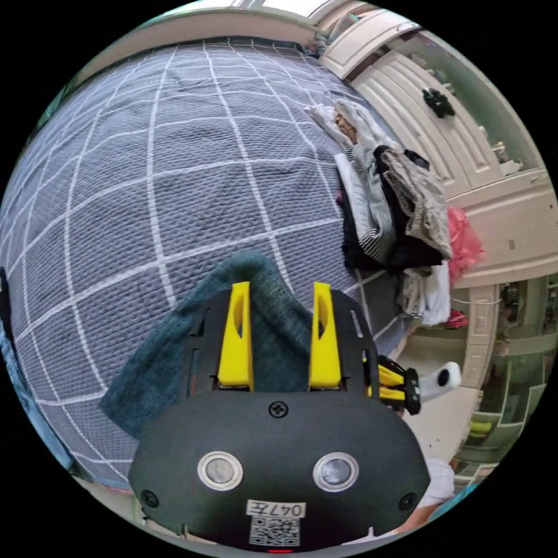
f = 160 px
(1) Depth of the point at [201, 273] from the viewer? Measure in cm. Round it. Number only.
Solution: 23
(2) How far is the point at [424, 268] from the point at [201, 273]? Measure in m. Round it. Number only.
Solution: 0.53
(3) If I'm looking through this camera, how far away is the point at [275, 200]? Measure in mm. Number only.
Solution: 294
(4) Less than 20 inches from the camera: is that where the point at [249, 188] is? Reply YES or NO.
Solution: YES
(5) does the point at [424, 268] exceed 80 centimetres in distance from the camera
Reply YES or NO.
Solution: NO
